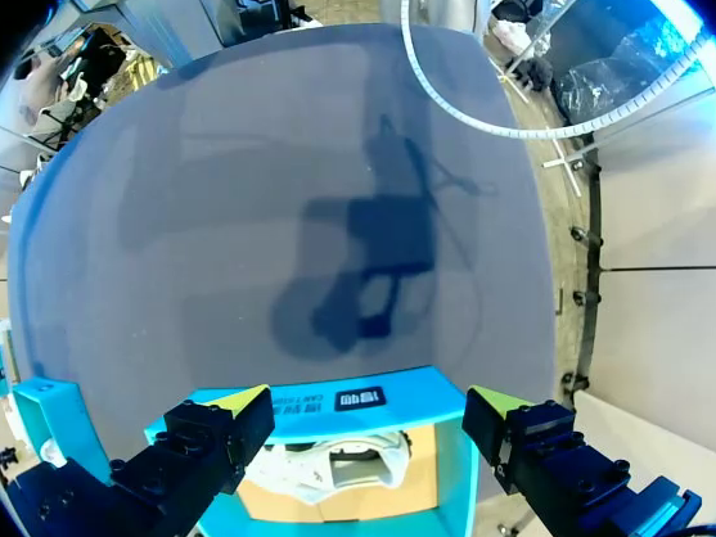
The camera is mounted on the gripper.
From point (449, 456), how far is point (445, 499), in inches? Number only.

4.6

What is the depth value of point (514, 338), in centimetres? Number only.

36.2

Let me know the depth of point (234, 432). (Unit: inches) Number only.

2.6

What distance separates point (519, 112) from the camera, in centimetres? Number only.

122.3

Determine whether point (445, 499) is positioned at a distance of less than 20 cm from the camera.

No

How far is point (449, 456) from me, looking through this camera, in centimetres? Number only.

28.7

